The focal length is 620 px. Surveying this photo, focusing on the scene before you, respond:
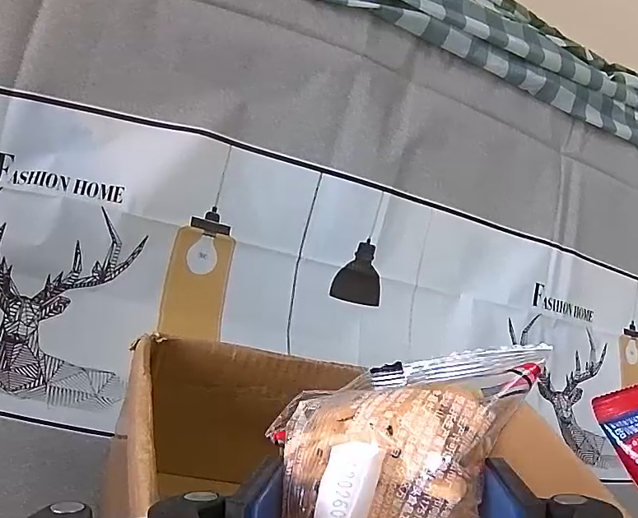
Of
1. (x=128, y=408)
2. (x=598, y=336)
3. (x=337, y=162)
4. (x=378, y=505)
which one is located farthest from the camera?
(x=598, y=336)

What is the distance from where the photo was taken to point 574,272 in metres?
0.76

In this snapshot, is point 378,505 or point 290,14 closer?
point 378,505

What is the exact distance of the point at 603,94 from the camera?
0.76 metres

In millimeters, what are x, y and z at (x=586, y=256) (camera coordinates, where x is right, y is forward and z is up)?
(358, 772, 9)

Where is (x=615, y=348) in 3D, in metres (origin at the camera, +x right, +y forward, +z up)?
(0.417, 0.788, -0.121)

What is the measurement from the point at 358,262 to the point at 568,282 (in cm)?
30.7

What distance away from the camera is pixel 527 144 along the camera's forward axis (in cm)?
72.2

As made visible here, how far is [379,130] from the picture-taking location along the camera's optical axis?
639 mm

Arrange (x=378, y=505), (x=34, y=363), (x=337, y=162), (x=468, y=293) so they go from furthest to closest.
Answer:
(x=468, y=293) > (x=337, y=162) > (x=34, y=363) > (x=378, y=505)

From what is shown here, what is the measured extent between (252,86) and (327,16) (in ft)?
0.35

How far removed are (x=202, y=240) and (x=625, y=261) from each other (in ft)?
1.95

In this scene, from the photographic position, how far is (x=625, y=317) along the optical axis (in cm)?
80.4

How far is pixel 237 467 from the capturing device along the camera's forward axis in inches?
15.27

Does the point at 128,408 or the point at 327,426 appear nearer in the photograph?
the point at 327,426

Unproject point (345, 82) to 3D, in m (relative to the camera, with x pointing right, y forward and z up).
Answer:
(0.024, 0.616, 0.183)

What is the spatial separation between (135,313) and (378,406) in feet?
1.47

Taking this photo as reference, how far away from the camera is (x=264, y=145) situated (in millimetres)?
597

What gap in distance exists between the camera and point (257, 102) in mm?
588

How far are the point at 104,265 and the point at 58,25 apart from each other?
0.23m

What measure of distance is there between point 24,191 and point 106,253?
96 millimetres

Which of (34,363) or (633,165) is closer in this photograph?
(34,363)

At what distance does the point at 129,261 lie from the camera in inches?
21.48
